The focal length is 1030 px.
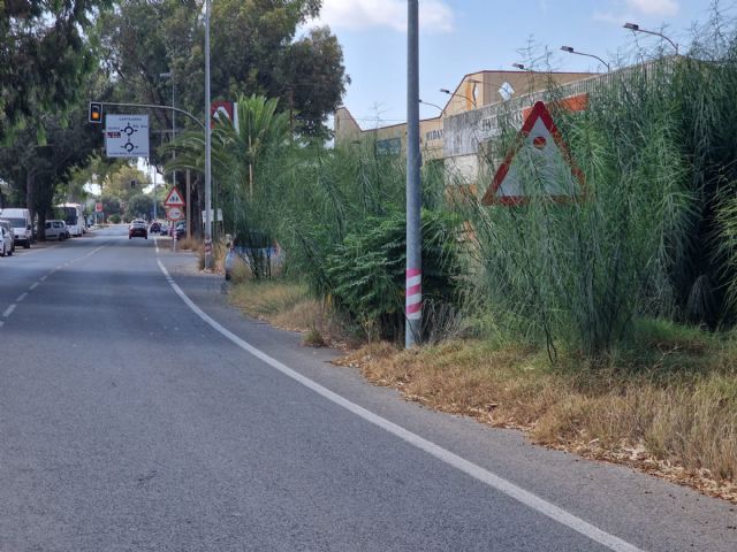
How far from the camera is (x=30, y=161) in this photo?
69.4 m

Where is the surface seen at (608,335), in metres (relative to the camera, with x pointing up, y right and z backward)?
(-0.58, 2.34, -10.06)

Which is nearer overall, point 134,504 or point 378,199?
point 134,504

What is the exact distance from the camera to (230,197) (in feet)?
94.2

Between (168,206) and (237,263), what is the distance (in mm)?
18215

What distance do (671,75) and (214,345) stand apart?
7.39 metres

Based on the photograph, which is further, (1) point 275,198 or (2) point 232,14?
(2) point 232,14

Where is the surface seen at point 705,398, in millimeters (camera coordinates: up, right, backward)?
(-992, 2725, -8344)

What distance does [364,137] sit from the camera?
16.2 m

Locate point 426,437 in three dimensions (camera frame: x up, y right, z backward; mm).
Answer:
(-1354, 487, -8633)

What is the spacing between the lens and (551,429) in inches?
335

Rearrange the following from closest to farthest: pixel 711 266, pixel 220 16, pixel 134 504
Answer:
1. pixel 134 504
2. pixel 711 266
3. pixel 220 16

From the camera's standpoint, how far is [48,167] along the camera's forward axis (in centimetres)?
7125

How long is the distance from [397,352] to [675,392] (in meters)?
4.85

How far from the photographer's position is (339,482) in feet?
23.2

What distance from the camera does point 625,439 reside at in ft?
26.5

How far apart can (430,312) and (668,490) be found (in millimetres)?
6697

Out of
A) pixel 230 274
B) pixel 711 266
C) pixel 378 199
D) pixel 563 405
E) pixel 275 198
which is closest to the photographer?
pixel 563 405

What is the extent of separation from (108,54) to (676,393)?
2203 inches

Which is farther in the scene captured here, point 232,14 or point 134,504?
point 232,14

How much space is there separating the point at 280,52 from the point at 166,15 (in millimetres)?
7663

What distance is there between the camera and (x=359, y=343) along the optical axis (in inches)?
583

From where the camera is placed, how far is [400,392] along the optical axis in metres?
11.0
